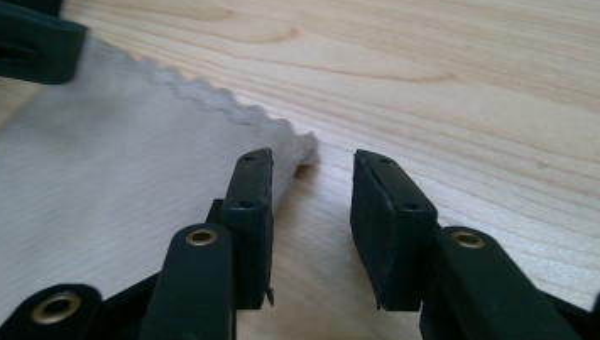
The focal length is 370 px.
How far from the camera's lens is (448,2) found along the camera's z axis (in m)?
0.154

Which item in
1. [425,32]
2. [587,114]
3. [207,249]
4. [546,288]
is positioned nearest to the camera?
[207,249]

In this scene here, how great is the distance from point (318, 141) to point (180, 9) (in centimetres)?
9.8

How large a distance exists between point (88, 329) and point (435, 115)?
0.395ft

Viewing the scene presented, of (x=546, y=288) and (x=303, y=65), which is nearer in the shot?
(x=546, y=288)

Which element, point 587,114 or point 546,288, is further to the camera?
point 587,114

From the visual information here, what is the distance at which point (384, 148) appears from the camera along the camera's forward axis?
129 millimetres

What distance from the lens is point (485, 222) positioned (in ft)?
0.377

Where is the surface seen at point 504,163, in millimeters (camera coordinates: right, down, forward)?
(66, -2, 122)

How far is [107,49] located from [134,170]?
0.066 m

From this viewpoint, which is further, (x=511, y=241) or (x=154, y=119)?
(x=154, y=119)

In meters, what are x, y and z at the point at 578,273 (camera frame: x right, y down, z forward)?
(0.078, 0.029, 0.107)

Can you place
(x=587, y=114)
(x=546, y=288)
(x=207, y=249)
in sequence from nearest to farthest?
(x=207, y=249) → (x=546, y=288) → (x=587, y=114)

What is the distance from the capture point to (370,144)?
0.130m

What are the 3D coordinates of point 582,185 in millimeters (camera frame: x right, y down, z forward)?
(87, 5, 117)

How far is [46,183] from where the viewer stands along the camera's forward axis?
135 mm

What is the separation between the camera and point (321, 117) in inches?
5.37

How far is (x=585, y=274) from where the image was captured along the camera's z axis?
4.18 inches

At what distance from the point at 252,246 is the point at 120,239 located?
0.067m

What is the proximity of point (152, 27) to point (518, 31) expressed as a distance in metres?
0.154

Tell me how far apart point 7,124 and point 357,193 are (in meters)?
0.152

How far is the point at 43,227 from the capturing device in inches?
5.03

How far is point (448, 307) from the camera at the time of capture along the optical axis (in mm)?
65
